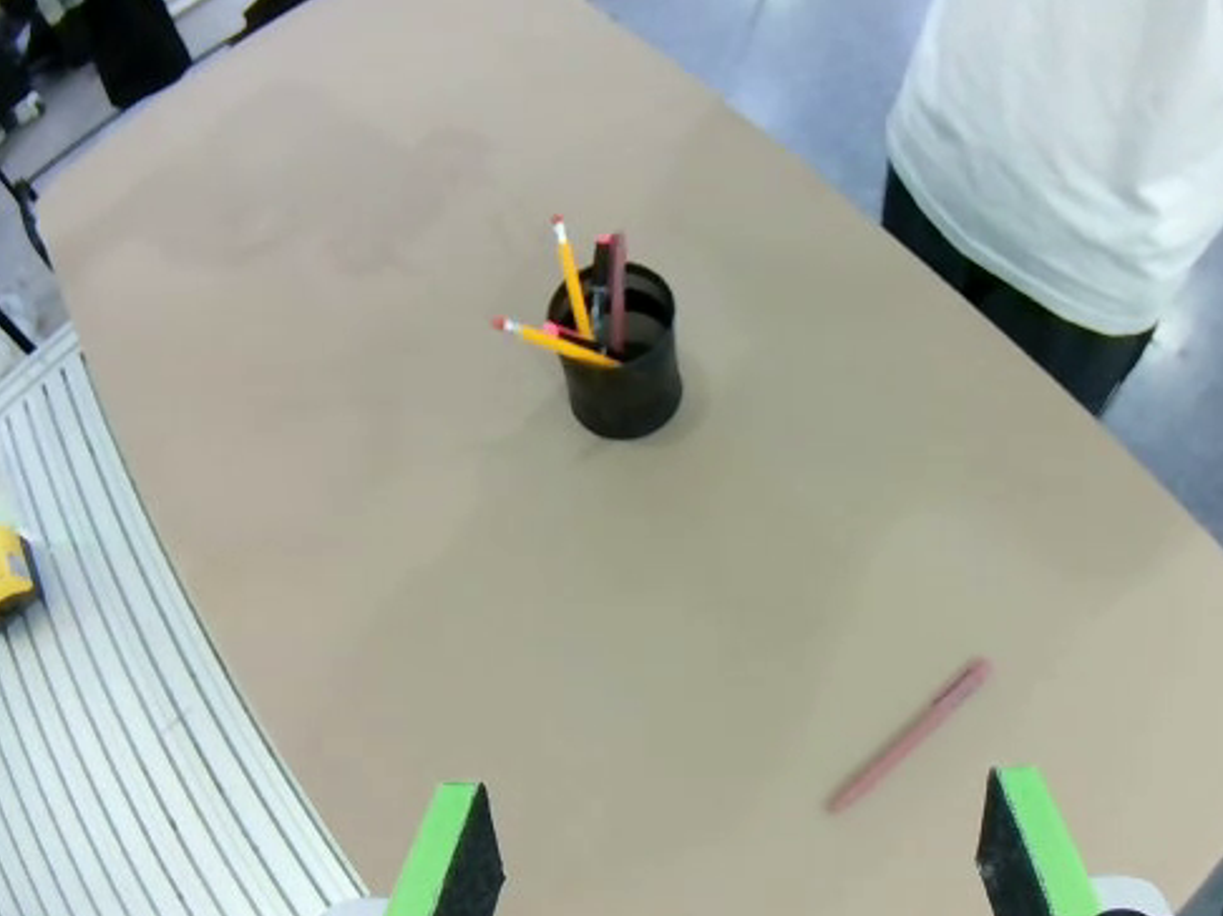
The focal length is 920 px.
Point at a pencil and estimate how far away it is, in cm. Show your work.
Position in the image: (980, 668)
Edges: (832, 811), (987, 663)
Size in the image = sqrt((987 - 832)**2 + (811 - 663)**2) = 214 px
Actual size ~ 13.9 cm
Depth = focal length * actual size / size in the image = 920 * 13.9 / 214 = 59.8 cm
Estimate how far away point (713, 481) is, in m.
0.63
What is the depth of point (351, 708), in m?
0.57
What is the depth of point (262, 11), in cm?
183.2
